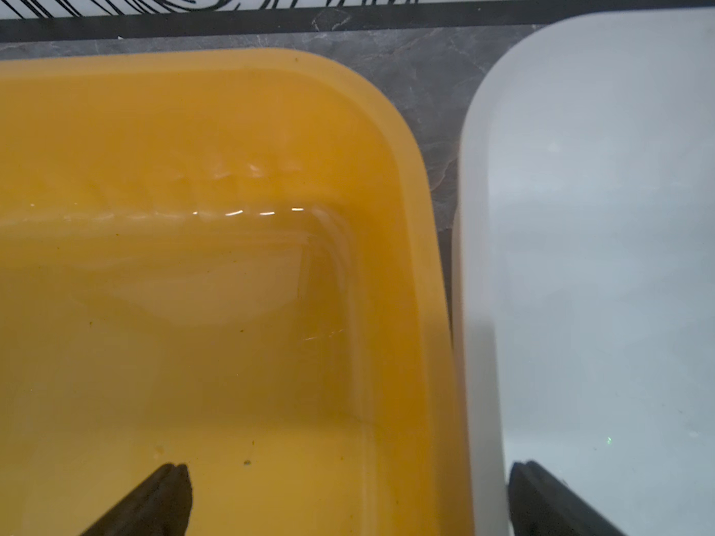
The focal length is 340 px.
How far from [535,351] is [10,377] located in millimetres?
238

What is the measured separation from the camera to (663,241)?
0.540ft

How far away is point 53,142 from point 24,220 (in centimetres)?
6.2

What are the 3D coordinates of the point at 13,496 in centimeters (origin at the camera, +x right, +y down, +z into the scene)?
(-14.8, 9.2, 13.8)

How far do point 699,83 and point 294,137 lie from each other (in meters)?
0.147

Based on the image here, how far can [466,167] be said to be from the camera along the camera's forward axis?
0.332 feet

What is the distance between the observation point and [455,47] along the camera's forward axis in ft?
0.666

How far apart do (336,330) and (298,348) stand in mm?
19

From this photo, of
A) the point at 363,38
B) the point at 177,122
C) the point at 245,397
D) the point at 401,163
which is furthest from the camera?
the point at 363,38

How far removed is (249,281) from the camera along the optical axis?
0.161m

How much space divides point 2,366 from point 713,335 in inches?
12.63

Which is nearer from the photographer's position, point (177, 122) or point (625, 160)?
point (177, 122)

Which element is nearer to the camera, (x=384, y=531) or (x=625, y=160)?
(x=384, y=531)

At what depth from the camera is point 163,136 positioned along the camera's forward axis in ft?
0.431

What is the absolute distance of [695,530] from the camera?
0.136 m

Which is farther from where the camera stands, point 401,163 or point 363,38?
point 363,38

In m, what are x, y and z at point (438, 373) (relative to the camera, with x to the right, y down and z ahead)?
(0.020, 0.025, 0.086)

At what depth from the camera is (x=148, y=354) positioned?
0.153 meters

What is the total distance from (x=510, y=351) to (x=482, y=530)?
0.088m

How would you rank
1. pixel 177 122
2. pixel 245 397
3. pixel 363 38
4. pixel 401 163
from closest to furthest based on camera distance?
pixel 401 163 < pixel 177 122 < pixel 245 397 < pixel 363 38

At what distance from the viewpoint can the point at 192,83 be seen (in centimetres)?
11.4

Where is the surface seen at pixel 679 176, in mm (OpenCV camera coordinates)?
(149, -40, 166)

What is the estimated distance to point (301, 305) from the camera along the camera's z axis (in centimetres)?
15.8
